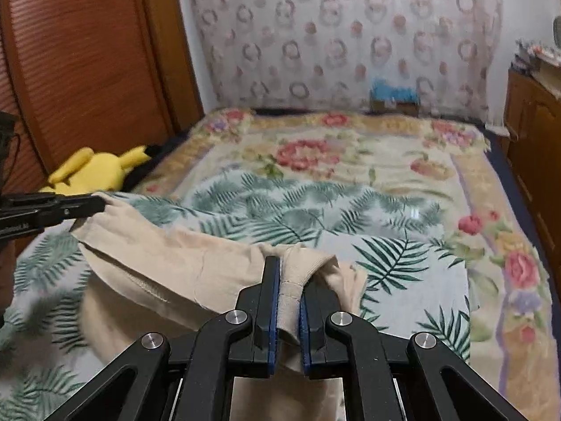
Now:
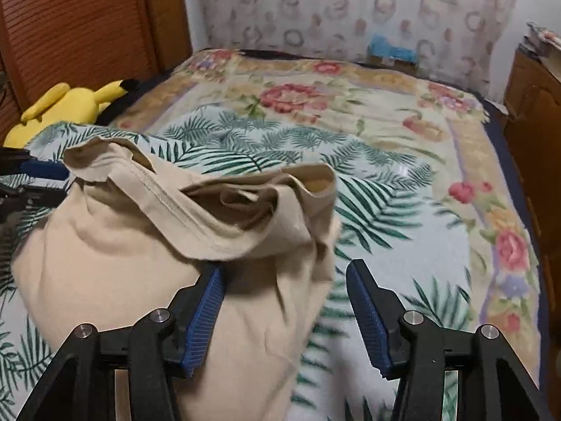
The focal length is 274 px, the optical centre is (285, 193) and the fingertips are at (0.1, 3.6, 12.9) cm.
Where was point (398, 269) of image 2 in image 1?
[413, 304]
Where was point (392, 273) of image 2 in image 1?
[408, 308]
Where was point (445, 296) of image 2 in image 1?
[450, 319]
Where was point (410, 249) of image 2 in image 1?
[421, 287]
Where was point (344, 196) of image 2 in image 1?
[366, 253]
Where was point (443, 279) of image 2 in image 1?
[448, 307]
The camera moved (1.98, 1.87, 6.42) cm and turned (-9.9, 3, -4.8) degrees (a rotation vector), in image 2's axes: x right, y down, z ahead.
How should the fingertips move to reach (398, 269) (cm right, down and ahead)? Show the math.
Match in image 1: (413, 304)
Lens distortion: too large to triangulate
Depth ≈ 16.7 cm
Right of the camera ≈ 7.6 cm
Down from the camera ≈ 5.1 cm
From the fingertips = (right, down, depth) - fingertips = (7.6, 5.1, 16.7) - (0.1, 3.6, 12.9) = (7.5, 1.5, 3.8) cm
Would closing now pinch that exact spot? no
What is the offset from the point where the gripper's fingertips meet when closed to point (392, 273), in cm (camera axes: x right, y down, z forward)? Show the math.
Match in image 1: (408, 308)
Lens distortion: too large to triangulate
Depth ≈ 16.6 cm
Right of the camera ≈ 7.1 cm
Down from the camera ≈ 5.3 cm
From the fingertips = (right, down, depth) - fingertips = (7.1, 5.3, 16.6) - (0.1, 3.6, 12.9) = (7.0, 1.7, 3.7) cm
Would closing now pinch that exact spot? no
